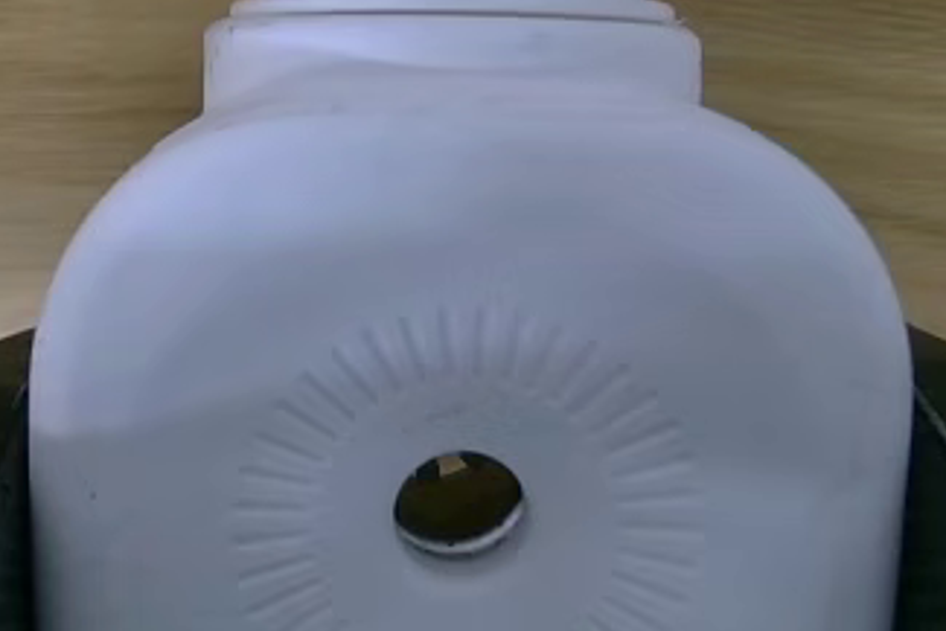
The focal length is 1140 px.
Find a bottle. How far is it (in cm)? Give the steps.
Location: (470, 391)
Opposite edges: (33, 370), (909, 370)
Apparent span = 909 - 33 = 876 px
Actual span ~ 5.6 cm
Depth = focal length * actual span / apparent span = 1140 * 5.6 / 876 = 7.3 cm
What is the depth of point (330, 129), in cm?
6.9
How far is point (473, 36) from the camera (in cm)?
7.3
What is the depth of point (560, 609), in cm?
7.3
